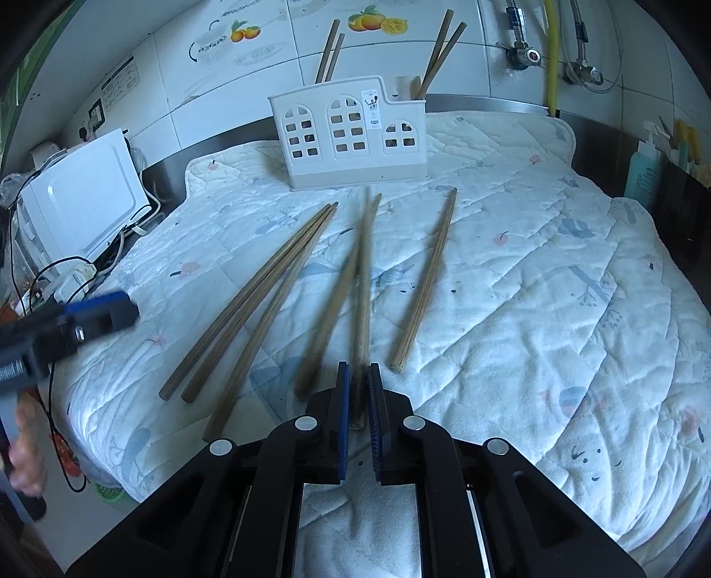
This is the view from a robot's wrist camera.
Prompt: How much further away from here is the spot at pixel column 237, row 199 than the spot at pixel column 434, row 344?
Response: 238 mm behind.

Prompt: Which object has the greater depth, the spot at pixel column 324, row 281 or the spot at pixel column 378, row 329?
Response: It's the spot at pixel column 324, row 281.

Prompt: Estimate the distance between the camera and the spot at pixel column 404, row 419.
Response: Depth: 80 mm.

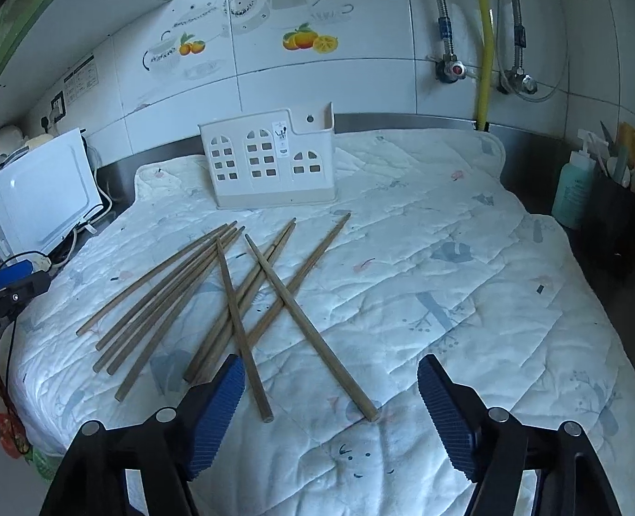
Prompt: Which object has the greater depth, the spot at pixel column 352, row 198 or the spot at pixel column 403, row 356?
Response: It's the spot at pixel column 352, row 198.

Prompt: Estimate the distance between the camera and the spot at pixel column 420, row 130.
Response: Depth: 437 mm.

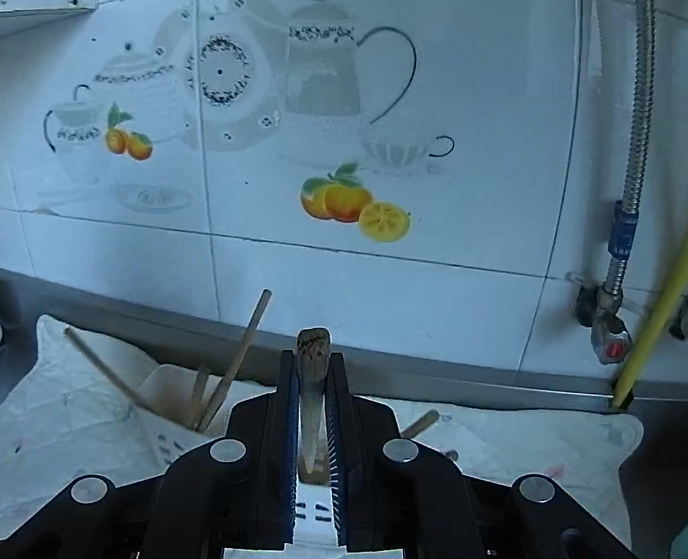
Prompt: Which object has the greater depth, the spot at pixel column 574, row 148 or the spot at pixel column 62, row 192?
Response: It's the spot at pixel column 62, row 192.

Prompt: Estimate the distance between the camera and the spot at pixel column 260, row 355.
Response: Depth: 474 mm.

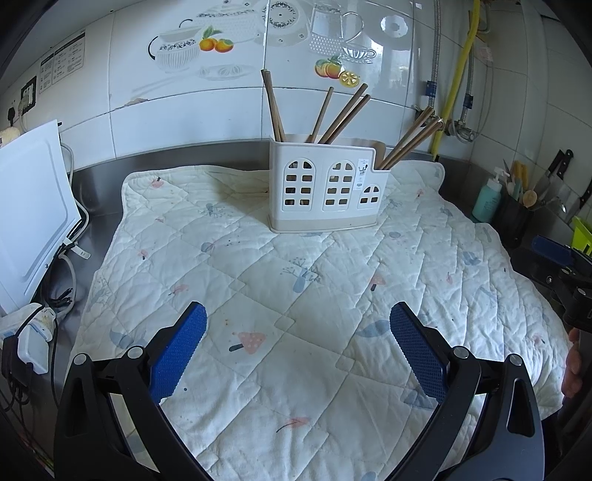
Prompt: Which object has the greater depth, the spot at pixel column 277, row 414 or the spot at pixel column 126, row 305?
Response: It's the spot at pixel column 126, row 305.

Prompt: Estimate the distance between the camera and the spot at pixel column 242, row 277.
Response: Depth: 275 mm.

